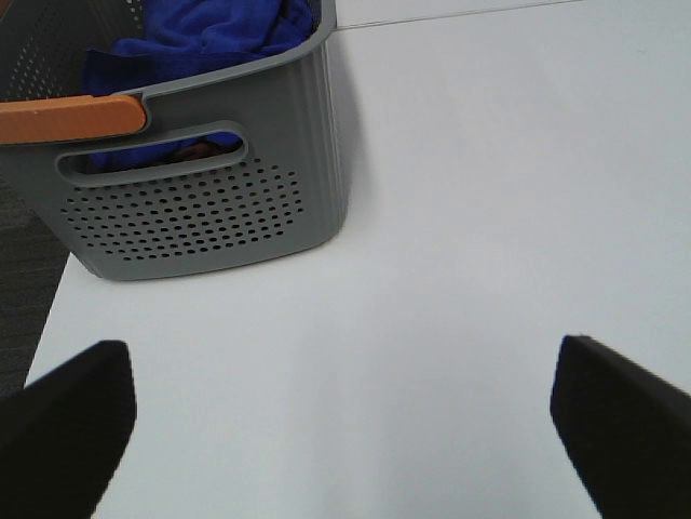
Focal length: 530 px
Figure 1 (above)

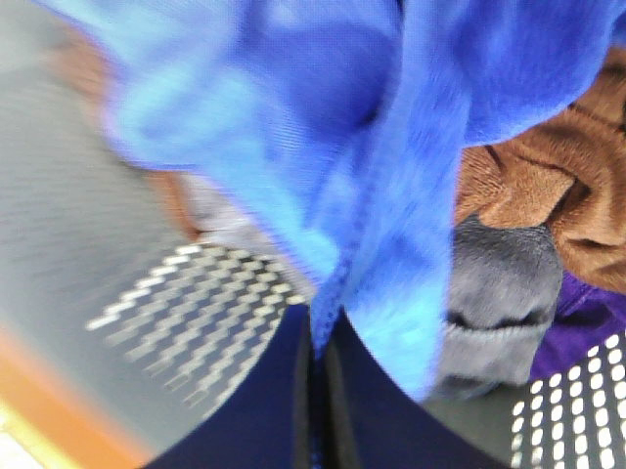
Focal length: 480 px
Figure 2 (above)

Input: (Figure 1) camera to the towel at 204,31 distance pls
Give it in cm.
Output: 52.2 cm.
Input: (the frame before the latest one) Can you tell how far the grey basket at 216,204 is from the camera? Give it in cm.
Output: 38.8 cm.
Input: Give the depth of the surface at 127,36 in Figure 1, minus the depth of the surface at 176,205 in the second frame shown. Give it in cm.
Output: 36.6 cm.
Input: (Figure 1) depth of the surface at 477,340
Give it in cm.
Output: 39.4 cm.
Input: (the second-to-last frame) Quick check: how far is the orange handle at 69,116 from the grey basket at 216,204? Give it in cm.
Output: 11.4 cm.
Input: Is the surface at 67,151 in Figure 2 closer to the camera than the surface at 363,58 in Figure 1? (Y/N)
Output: Y.
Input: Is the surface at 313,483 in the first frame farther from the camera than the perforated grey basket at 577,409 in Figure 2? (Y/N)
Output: Y.
